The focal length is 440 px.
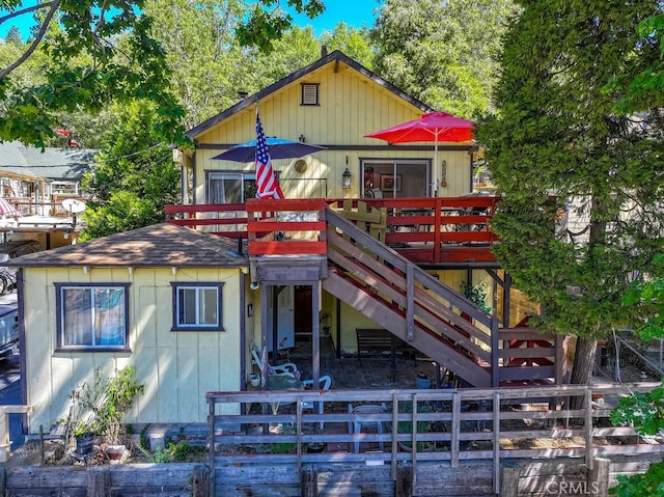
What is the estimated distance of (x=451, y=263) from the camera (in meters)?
7.84

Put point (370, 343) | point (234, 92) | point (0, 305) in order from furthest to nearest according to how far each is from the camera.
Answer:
point (234, 92) → point (0, 305) → point (370, 343)

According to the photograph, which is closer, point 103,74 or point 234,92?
point 103,74

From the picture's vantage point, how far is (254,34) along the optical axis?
28.3ft

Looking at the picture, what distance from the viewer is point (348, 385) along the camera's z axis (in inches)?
330

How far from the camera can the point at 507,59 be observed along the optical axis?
6.36m

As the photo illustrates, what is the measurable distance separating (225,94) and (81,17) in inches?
704

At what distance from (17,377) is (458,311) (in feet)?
33.9

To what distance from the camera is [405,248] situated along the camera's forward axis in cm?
793

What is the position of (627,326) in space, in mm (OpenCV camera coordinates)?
(3839, 1012, 5691)

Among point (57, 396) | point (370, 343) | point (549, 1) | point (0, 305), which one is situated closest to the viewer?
point (549, 1)

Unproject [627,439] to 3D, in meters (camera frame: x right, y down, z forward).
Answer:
(4.34, 2.80, 6.43)

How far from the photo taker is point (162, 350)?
23.1 feet

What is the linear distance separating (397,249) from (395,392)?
292 centimetres

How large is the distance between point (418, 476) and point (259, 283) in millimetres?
3408

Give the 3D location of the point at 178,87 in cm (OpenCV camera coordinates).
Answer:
(-855, -898, 2444)

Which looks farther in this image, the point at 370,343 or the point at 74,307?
the point at 370,343

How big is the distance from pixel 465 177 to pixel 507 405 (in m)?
5.72

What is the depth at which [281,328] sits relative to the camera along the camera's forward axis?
10578 millimetres

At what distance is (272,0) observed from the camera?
8.35 m

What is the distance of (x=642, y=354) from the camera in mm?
9750

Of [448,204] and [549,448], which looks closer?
[549,448]

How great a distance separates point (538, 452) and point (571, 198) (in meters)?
3.48
